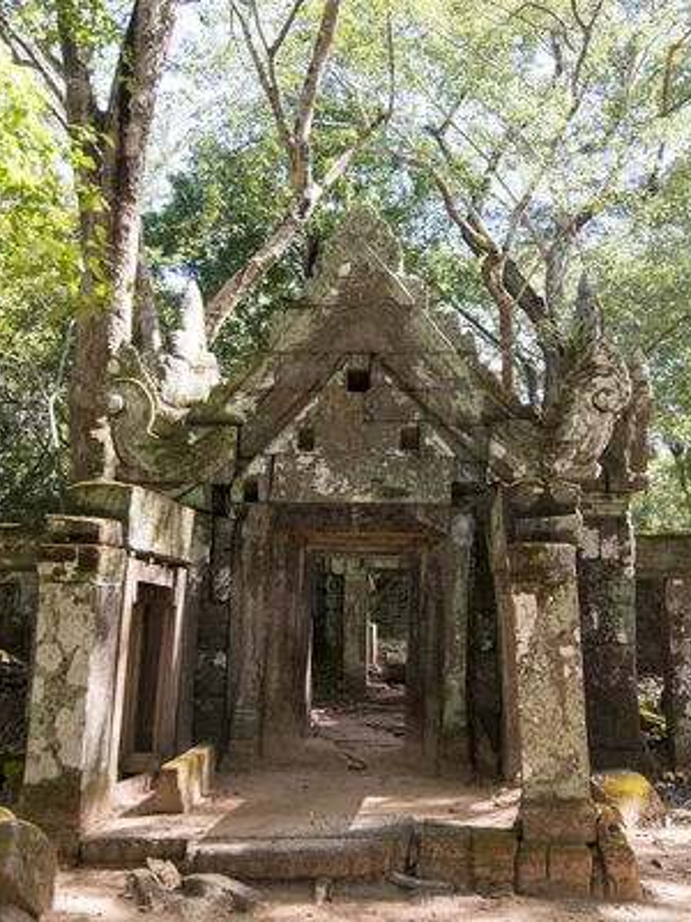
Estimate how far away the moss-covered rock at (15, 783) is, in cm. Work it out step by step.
Edges: (14, 758), (14, 803)
True span ≈ 32.8 cm
Span in the image = 803 - 758 = 45 px
Focal length ≈ 930 px
Distance from the camera = focal length * true span / span in the image = 930 * 32.8 / 45 = 677.9 cm
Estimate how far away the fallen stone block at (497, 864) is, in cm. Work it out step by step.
Edges: (493, 828), (493, 892)
True span ≈ 35.4 cm
Span in the image = 892 - 828 = 64 px
Distance from the camera = focal length * true span / span in the image = 930 * 35.4 / 64 = 514.4 cm
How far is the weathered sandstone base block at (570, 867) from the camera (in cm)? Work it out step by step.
Edges: (570, 844), (570, 898)
True span ≈ 29.0 cm
Span in the image = 898 - 844 = 54 px
Distance from the camera = focal length * true span / span in the image = 930 * 29.0 / 54 = 499.4 cm
